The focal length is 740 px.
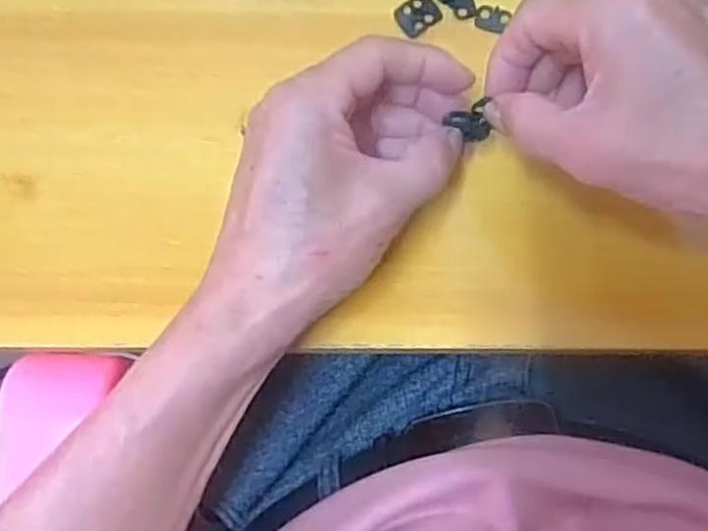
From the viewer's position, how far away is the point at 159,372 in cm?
27.8

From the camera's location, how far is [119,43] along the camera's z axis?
38.6 cm

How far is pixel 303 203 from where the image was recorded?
11.08 inches

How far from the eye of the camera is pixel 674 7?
0.247m

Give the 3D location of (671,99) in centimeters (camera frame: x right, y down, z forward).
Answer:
(10.8, -5.6, 24.5)

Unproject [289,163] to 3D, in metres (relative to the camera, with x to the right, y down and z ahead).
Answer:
(-0.023, -0.038, 0.281)

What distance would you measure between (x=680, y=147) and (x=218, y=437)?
203mm

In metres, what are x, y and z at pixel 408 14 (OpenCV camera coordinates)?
(0.029, -0.127, 0.381)

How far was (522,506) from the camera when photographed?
276mm

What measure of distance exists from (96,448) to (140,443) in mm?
16

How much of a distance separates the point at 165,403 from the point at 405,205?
0.117 m

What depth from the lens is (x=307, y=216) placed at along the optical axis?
282mm

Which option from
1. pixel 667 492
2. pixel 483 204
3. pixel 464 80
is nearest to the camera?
pixel 667 492

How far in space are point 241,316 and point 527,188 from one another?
151 mm

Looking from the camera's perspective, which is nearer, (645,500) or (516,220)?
(645,500)

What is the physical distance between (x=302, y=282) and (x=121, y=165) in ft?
0.459

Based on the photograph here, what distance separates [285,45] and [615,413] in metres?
0.245

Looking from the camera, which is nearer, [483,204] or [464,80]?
[464,80]

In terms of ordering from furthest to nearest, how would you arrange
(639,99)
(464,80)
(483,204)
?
(483,204) → (464,80) → (639,99)

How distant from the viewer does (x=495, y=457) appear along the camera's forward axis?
285 millimetres

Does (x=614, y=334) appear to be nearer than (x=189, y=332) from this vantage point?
No

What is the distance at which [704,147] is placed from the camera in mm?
244

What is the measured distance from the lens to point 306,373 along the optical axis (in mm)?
360
